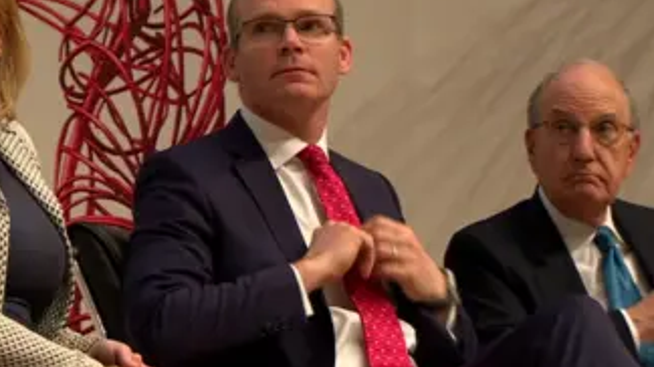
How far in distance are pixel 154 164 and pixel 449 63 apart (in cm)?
427

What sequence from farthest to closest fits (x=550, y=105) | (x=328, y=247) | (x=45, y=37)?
1. (x=45, y=37)
2. (x=550, y=105)
3. (x=328, y=247)

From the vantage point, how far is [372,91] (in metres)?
11.7

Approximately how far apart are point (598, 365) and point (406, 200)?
16.4ft

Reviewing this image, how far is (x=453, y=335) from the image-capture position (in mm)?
7644

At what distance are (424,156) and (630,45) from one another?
73 cm

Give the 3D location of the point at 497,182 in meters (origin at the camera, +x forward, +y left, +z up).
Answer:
(11.86, -0.50, 0.00)

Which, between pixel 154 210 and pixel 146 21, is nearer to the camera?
pixel 154 210

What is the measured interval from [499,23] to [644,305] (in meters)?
4.11

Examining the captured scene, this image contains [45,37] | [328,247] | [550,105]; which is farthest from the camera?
[45,37]

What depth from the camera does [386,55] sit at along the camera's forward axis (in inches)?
461

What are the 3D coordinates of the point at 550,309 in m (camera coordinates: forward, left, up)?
(6.97, -0.38, -0.22)

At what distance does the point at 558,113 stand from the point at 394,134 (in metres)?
3.12

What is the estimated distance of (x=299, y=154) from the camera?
25.7 ft

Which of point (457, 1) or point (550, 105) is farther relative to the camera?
point (457, 1)

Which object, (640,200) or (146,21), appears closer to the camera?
(146,21)

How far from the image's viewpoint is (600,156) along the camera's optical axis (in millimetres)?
8408

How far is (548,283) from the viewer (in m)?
8.10

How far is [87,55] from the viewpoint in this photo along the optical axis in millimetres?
10283

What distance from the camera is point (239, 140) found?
776 cm

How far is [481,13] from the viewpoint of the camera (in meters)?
11.9

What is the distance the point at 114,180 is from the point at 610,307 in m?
1.71

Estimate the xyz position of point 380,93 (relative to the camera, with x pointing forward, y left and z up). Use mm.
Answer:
(11677, -154, 258)
